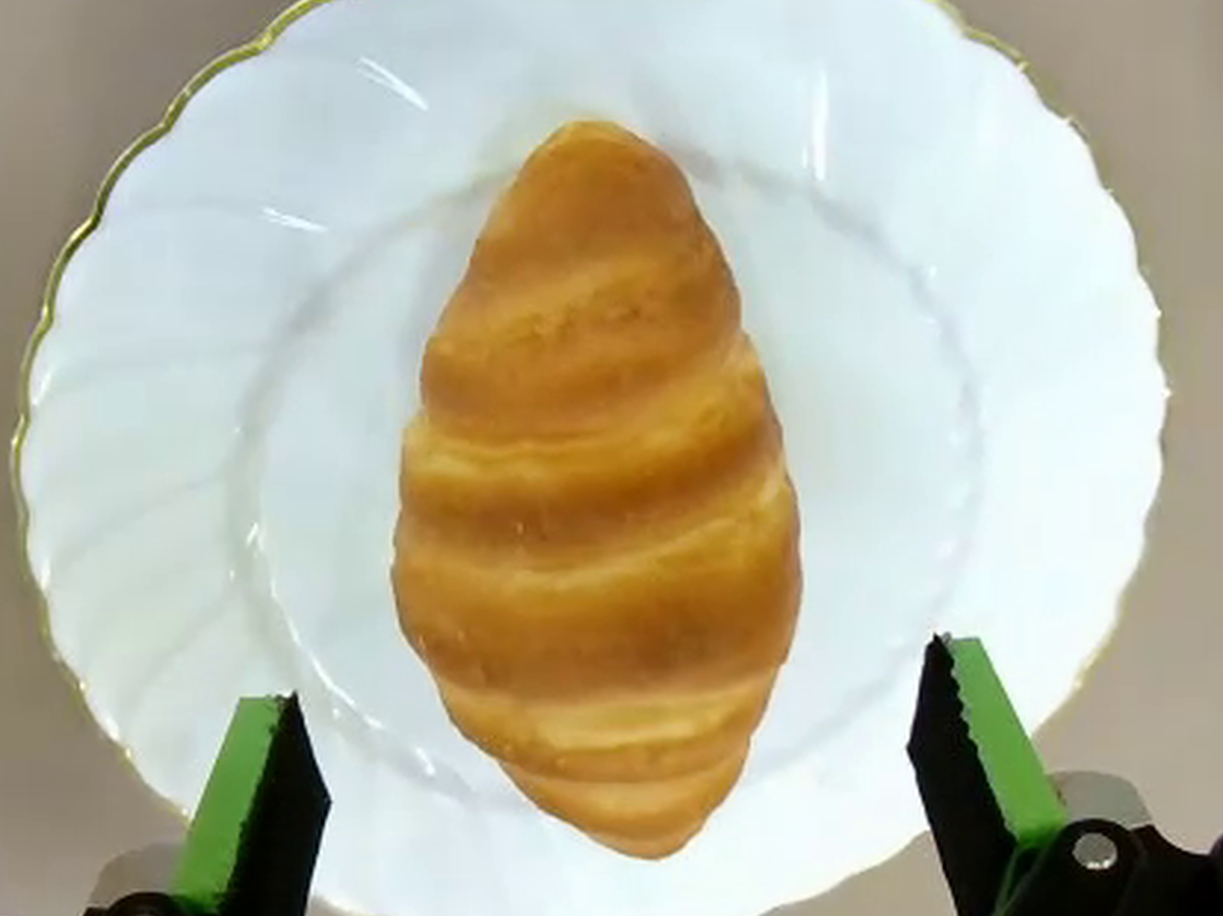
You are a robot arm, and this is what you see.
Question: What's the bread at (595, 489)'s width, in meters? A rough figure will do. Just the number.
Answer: 0.06

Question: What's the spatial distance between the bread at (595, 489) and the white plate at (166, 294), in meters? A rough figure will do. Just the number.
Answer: 0.08

